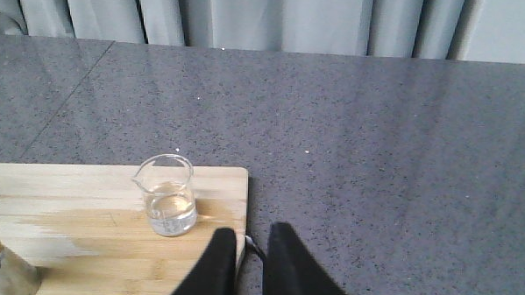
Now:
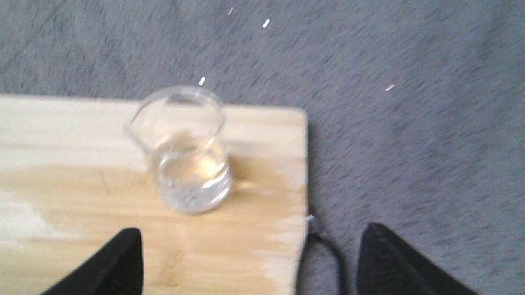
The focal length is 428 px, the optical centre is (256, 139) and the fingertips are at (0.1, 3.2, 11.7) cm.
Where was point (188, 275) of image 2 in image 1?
[168, 272]
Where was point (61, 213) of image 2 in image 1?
[85, 239]
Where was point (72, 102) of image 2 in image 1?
[86, 167]
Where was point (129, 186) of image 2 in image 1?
[129, 221]
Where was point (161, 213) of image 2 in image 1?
[151, 236]
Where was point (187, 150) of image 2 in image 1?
[169, 194]
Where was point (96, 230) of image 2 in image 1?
[110, 249]
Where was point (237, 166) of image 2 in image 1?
[200, 206]
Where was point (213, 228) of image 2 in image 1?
[184, 244]
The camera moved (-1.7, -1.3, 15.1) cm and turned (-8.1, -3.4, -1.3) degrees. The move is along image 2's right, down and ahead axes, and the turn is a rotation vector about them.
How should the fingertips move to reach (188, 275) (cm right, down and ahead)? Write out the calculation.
Match in image 1: (168, 272)
Lens distortion: small
With the camera's turn undone = (168, 272) rotated by (8.1, 3.4, 1.3) degrees = (194, 205)
Shift in y = 205 − 275 = -70 px
Pixels from centre = 205 − 139 = 66 px
Depth = (focal length × move down − pixels from centre × move ahead) ÷ shift = (428 × (-1.3) − 66 × 15.1) ÷ (-70) = (-556.4 − 996.6) ÷ (-70) = -1553 ÷ (-70) = 22.2 cm
Right of the camera = (x − centre x) × depth ÷ focal length = (188 − 256) × 22.2 ÷ 428 = -3.5 cm
Down from the camera = (y − centre y) × depth ÷ focal length = (275 − 139) × 22.2 ÷ 428 = 7.1 cm
Offset = (right, down, depth) − fingertips = (-3.5, 7.1, 22.2) − (0.1, 3.2, 11.7) = (-3.6, 3.9, 10.5) cm
Would closing now pinch that exact spot? no
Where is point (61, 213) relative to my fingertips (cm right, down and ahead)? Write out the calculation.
Match in image 1: (85, 239)
Lens distortion: small
With the camera's turn undone = (85, 239) rotated by (8.1, 3.4, 1.3) degrees = (116, 172)
Shift in x = 116 − 61 = 55 px
Pixels from centre = 116 − 256 = -140 px
Depth = (focal length × move right − pixels from centre × move ahead) ÷ shift = (428 × (-1.7) − (-140) × 15.1) ÷ 55 = (-727.6 − (-2114)) ÷ 55 = 1386.4 ÷ 55 = 25.2 cm
Right of the camera = (x − centre x) × depth ÷ focal length = (61 − 256) × 25.2 ÷ 428 = -11.5 cm
Down from the camera = (y − centre y) × depth ÷ focal length = (213 − 139) × 25.2 ÷ 428 = 4.4 cm
Offset = (right, down, depth) − fingertips = (-11.5, 4.4, 25.2) − (0.1, 3.2, 11.7) = (-11.6, 1.2, 13.5) cm
Would closing now pinch that exact spot? no
